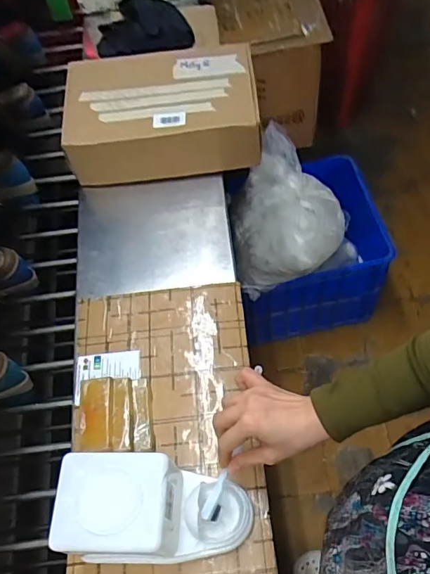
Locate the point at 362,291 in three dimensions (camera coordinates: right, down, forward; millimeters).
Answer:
(447, 27, 1396)

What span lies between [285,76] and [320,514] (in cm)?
117.0

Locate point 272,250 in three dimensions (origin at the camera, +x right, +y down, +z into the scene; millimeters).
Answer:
(143, -73, 1154)

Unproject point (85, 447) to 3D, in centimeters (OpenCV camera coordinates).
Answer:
(-15.3, 19.0, 52.1)

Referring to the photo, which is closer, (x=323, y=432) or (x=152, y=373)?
(x=323, y=432)

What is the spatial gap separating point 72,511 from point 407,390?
0.336 metres

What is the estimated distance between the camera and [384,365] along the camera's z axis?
1.340 ft

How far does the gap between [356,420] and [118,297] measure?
411 millimetres

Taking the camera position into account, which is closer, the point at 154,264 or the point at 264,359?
the point at 154,264

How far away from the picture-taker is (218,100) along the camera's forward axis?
0.819m

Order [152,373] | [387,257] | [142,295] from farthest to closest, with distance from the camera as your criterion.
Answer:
[387,257]
[142,295]
[152,373]

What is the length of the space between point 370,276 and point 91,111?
2.776 ft

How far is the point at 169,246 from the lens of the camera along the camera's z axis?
76.3 cm

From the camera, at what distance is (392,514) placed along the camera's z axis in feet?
1.047

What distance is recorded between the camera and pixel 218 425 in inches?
17.88

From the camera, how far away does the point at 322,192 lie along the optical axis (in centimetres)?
122.4

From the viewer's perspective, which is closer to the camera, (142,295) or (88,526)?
(88,526)

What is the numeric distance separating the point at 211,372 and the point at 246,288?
24.79 inches

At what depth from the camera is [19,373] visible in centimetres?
67.3

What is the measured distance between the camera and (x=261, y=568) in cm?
44.5

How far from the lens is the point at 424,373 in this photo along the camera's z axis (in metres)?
0.396

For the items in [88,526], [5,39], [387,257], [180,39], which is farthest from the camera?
[387,257]

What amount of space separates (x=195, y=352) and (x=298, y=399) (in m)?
0.215
